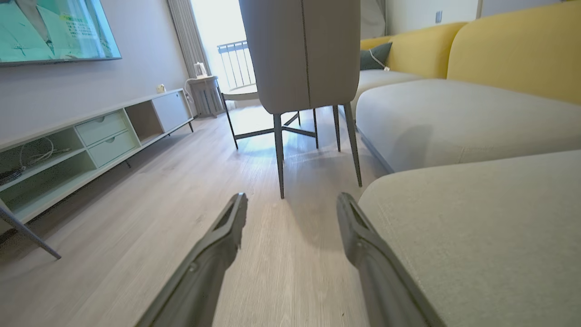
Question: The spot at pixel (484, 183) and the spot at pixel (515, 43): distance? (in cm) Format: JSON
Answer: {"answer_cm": 110.5}

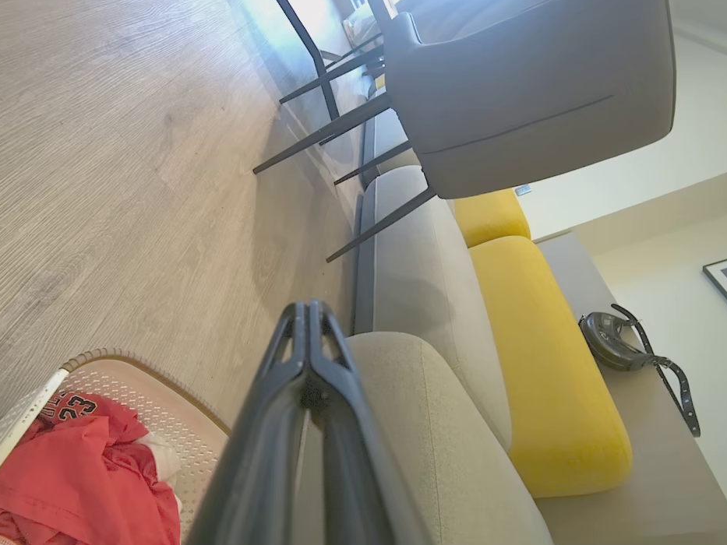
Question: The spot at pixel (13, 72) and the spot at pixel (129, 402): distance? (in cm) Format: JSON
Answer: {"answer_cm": 53.0}

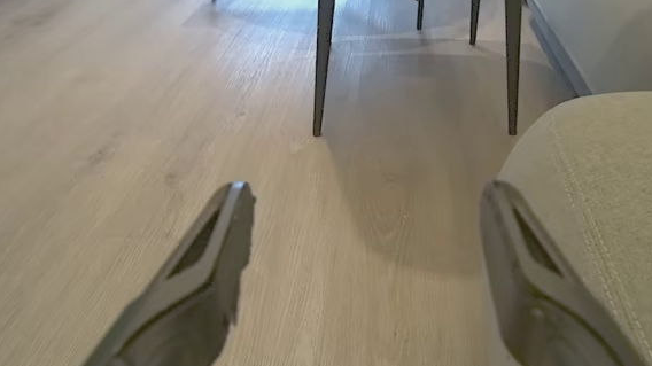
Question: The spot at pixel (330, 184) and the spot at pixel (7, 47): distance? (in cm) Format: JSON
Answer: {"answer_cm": 112.3}

